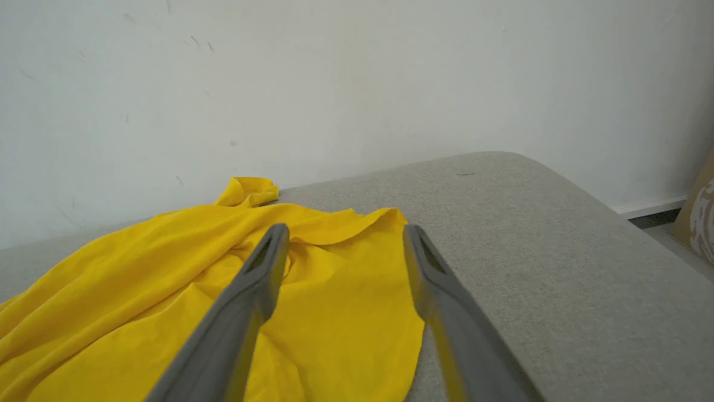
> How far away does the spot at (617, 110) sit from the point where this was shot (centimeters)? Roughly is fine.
about 53 centimeters
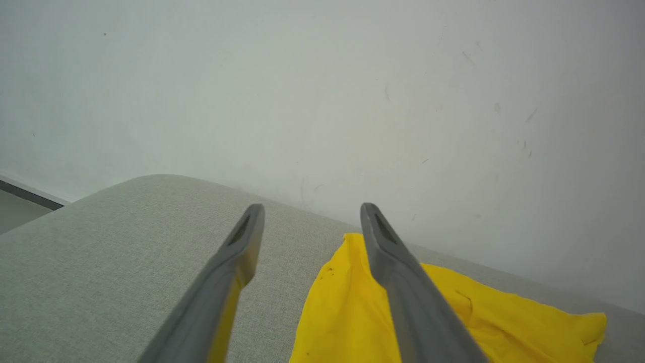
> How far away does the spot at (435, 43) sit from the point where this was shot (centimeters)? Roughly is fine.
about 43 centimeters
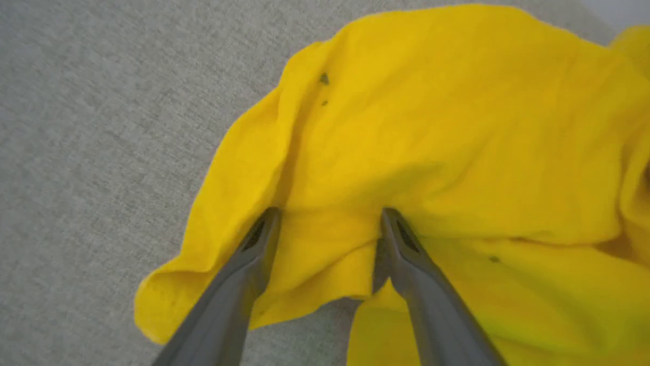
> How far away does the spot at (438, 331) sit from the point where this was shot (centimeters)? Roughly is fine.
about 6 centimeters
